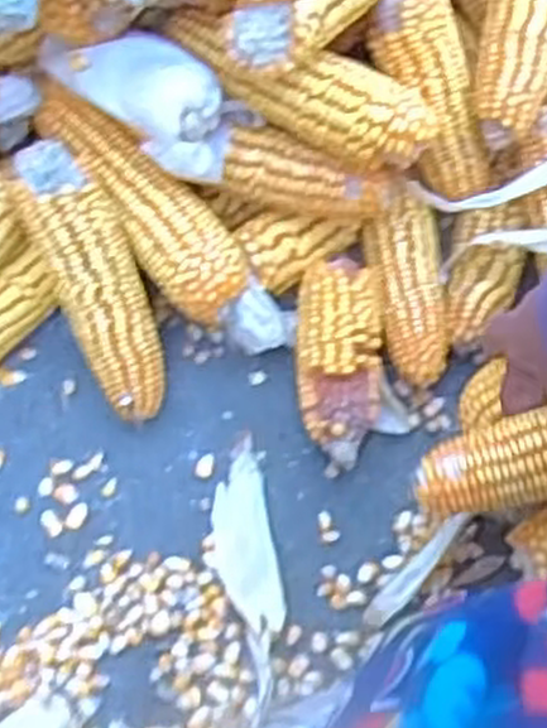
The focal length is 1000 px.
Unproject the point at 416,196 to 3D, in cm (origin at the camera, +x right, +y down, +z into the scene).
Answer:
(9.0, -10.6, 62.6)

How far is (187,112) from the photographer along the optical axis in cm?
54.7

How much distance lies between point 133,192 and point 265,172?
81mm

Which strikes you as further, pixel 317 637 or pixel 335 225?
pixel 335 225

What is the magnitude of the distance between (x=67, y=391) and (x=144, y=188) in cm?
13.5

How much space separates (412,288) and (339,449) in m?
0.113

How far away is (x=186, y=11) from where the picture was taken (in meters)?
0.583

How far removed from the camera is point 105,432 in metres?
0.606

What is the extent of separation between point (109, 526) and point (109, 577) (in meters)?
0.029

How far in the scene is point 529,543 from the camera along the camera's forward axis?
56.0cm

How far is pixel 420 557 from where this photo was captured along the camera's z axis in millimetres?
582

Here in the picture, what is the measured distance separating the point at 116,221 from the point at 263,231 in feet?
0.318

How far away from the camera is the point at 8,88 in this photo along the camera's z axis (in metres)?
0.573

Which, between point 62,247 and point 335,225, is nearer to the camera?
point 62,247

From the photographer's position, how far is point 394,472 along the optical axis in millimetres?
612

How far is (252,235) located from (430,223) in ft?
0.378

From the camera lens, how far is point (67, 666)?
0.551 meters

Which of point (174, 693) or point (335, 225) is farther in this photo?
point (335, 225)

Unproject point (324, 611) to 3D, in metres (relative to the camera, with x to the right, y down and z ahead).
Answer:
(0.028, 0.139, 0.578)

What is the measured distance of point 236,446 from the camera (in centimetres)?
61.3

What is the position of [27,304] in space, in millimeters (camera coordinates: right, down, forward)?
(-147, -36, 594)
